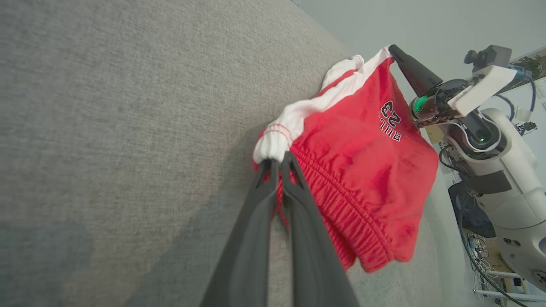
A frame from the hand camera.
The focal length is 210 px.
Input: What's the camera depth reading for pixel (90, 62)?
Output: The distance from the camera to pixel (90, 62) is 0.081 m.
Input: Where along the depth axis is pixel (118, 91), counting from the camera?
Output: The distance from the camera to pixel (118, 91) is 0.085 m.
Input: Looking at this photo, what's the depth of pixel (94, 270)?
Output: The distance between the camera and pixel (94, 270) comes out to 0.065 m.
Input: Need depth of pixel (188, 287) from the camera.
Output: From where the picture was taken, pixel (188, 287) is about 0.082 m away.
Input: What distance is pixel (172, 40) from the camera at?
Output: The camera sees pixel (172, 40) at a depth of 0.110 m.
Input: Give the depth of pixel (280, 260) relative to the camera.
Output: Measured from the camera, pixel (280, 260) is 0.114 m away.
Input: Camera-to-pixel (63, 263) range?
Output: Pixel (63, 263) lies at roughly 0.061 m from the camera.
